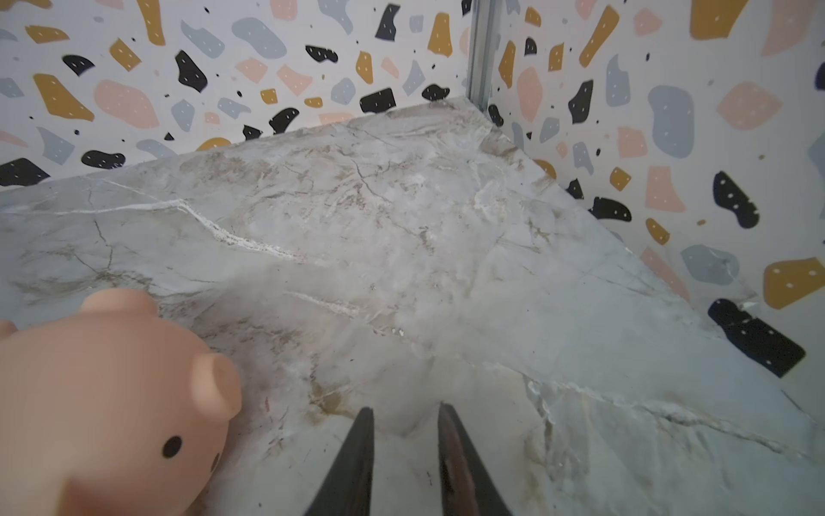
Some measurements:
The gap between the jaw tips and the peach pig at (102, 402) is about 0.112 m.
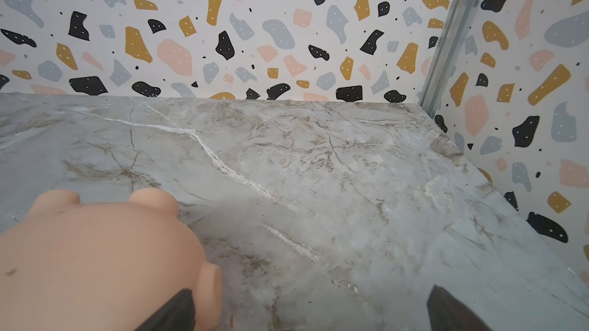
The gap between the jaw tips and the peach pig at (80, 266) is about 0.096 m.
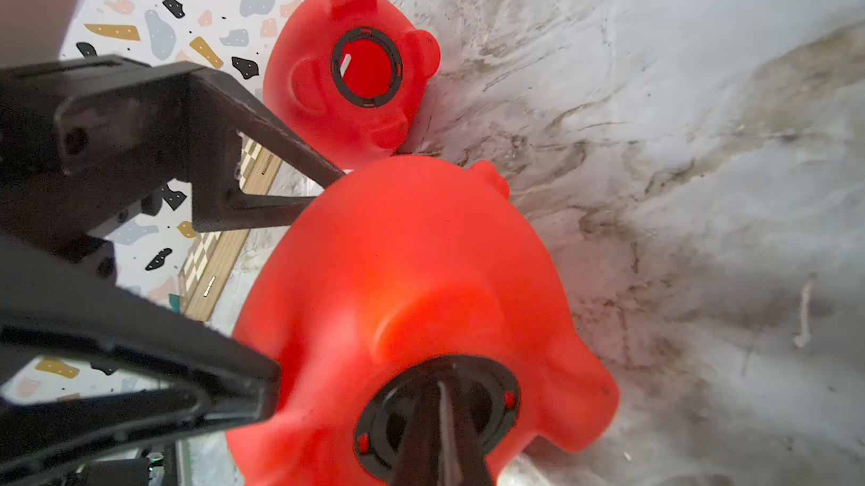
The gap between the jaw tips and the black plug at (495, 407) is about 0.014 m.
